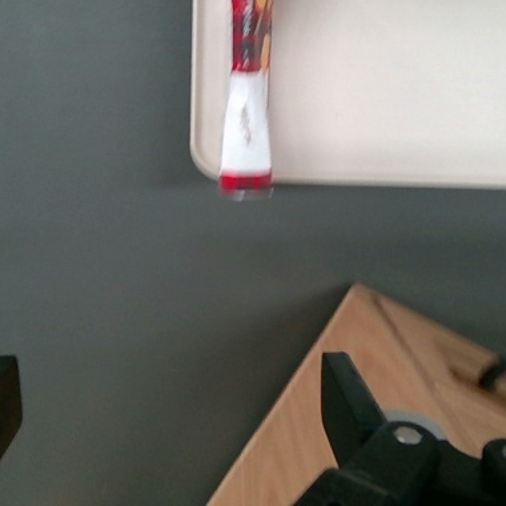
How much does the wrist need to advance for the fingertips to be even with the box at pixel (251, 41)? (in inches)
=> 8.7
How much does the wrist need to advance for the fingertips to be even with the tray at pixel (440, 41)? (in inches)
=> 12.6
The box at pixel (251, 41) — how much sideways and how much up or down to line up? (in inches) Use signs: + is right and up.
=> [+1.8, +4.9]
Tell me how to nudge the arm so it's aiming right at the tray at pixel (440, 41). (in inches) Use signs: + is right and up.
=> [+8.8, +5.4]
